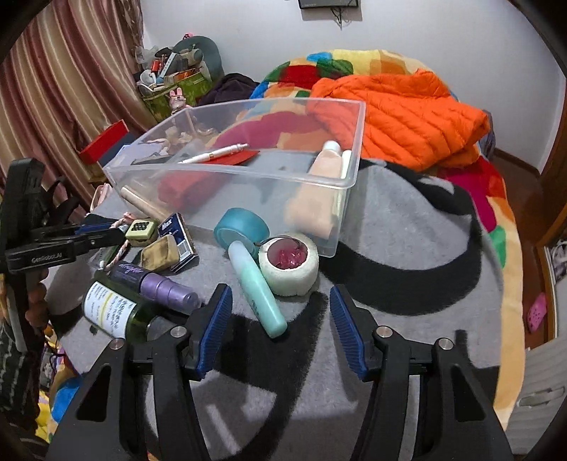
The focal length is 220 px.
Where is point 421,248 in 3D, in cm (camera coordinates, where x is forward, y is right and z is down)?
(15.1, 11.7, 1.0)

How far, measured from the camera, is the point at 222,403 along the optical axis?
100mm

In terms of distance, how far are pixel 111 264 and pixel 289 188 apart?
0.198 meters

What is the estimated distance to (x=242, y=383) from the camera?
0.109 metres

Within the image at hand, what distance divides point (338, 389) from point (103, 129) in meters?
1.986

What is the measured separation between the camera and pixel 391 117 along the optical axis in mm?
364

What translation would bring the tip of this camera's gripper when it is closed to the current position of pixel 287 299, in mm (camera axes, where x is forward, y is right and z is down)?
(15, 5, 7)

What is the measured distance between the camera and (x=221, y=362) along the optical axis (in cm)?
11.9

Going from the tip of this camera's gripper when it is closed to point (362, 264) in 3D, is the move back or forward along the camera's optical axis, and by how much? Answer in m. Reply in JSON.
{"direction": "forward", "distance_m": 0.026}

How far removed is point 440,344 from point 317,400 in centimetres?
7.7

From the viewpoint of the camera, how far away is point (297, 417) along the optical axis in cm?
9.2

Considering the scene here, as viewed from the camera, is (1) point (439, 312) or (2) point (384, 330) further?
(1) point (439, 312)

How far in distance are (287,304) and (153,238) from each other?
15.0 cm

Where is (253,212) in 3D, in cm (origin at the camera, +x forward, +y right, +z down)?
(15.2, -1.8, -1.6)

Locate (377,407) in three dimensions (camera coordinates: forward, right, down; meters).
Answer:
(0.043, 0.028, 0.048)

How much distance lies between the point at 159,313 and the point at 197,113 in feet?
0.905

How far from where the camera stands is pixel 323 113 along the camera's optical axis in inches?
8.57

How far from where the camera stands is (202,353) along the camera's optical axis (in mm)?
68

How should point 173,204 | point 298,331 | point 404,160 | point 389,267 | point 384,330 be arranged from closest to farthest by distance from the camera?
point 384,330
point 298,331
point 389,267
point 173,204
point 404,160

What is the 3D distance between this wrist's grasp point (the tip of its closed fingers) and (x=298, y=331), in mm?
26

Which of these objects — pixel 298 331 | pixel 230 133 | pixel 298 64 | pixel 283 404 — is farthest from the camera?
pixel 298 64

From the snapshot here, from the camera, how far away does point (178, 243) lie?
0.173m

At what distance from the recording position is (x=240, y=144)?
0.915 feet

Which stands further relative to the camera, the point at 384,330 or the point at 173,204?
the point at 173,204

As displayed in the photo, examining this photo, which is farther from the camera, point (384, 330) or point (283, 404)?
point (283, 404)

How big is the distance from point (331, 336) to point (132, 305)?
0.412 ft

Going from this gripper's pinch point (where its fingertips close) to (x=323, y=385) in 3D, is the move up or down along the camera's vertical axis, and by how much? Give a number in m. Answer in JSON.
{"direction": "down", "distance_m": 0.051}
